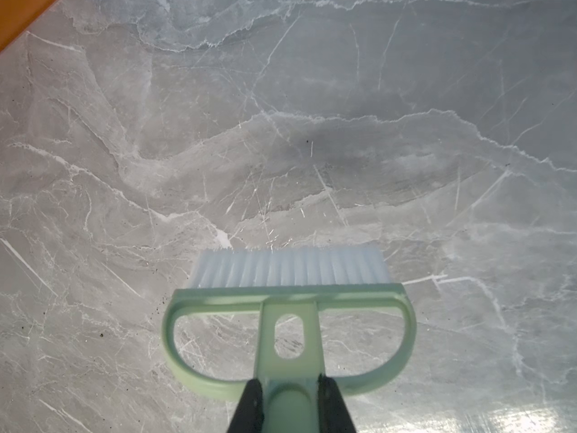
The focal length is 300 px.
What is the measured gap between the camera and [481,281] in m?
0.19

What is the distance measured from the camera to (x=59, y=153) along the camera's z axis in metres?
0.36

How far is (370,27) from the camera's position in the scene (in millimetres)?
230

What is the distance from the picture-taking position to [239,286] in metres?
0.12

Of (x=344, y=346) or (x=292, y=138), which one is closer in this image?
(x=344, y=346)

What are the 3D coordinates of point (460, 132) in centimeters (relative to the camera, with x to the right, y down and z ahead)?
(11.4, -5.3, 20.3)

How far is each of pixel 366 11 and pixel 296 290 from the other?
0.708 feet

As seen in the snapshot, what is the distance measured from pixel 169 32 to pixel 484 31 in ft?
0.90

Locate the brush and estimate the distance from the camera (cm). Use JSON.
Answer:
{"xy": [290, 291], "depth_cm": 11.3}

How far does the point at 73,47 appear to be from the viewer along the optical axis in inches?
14.27

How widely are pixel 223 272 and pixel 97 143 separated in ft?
0.96

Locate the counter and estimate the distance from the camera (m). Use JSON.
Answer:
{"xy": [383, 146], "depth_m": 0.222}

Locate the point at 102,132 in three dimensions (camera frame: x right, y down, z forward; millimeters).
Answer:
(-202, -85, 335)

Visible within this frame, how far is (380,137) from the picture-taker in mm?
223

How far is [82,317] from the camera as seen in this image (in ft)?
1.08

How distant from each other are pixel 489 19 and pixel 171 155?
271 millimetres

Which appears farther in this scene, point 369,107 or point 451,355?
point 369,107

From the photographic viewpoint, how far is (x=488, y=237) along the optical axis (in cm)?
19.4

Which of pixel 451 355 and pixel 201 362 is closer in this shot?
pixel 451 355
